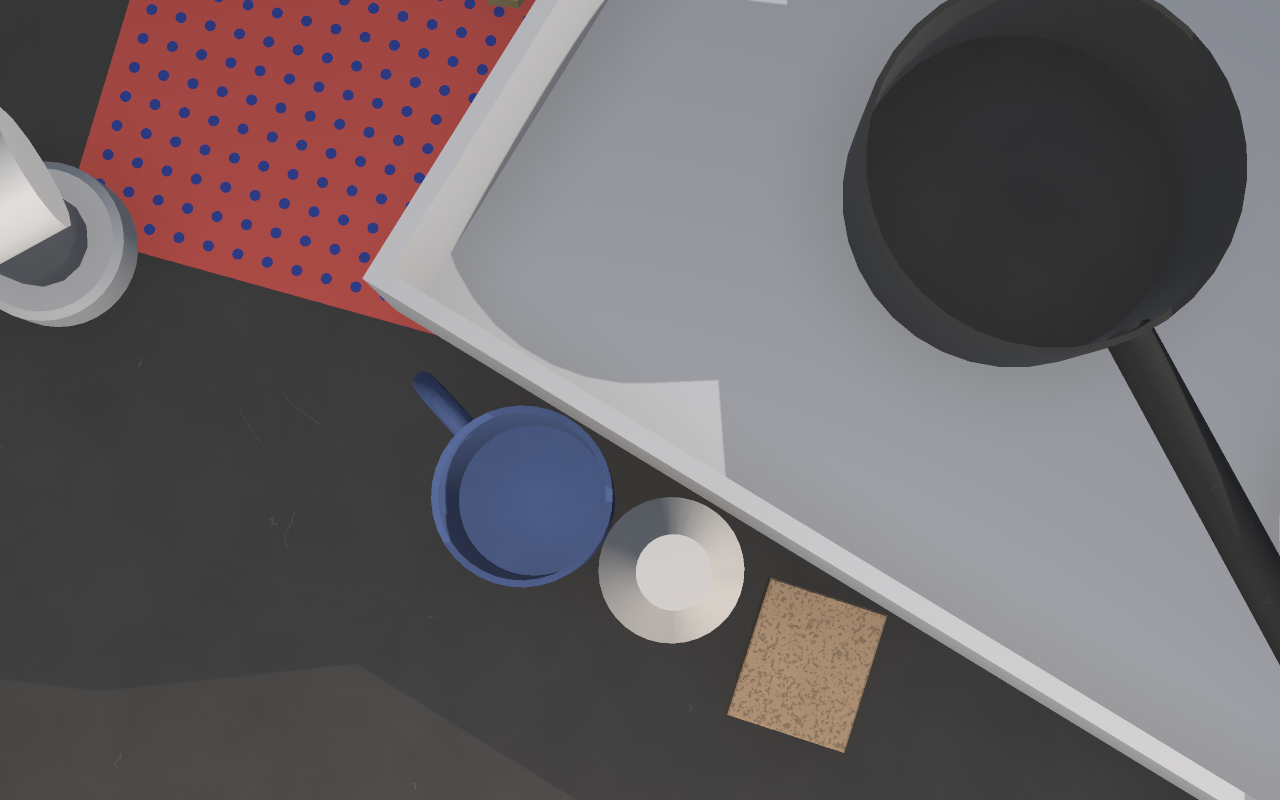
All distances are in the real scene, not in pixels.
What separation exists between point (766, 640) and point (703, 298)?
16.7cm

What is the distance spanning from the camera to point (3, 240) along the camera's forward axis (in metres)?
0.810

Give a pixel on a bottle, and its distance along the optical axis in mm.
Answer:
(671,570), 779 mm

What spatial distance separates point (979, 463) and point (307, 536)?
32.5 centimetres

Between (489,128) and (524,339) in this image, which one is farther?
(524,339)

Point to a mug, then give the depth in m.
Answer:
(517, 490), 0.952 m

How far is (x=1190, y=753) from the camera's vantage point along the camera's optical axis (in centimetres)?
94.3

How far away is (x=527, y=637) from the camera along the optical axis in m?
0.951

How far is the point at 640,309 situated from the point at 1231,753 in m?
0.352

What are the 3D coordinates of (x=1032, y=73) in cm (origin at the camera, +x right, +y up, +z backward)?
(19.0, 15.8, -96.2)

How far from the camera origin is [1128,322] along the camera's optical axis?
0.929m

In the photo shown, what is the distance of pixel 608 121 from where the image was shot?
963mm

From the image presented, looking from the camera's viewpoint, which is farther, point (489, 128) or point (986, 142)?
point (986, 142)

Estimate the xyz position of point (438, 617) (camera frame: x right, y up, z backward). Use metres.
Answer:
(-0.097, -0.104, -0.952)

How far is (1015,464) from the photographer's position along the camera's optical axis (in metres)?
0.953

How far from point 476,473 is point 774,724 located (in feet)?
0.607

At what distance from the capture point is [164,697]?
3.113 ft

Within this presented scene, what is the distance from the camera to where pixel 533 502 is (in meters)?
0.952

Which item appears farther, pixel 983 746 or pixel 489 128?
pixel 983 746
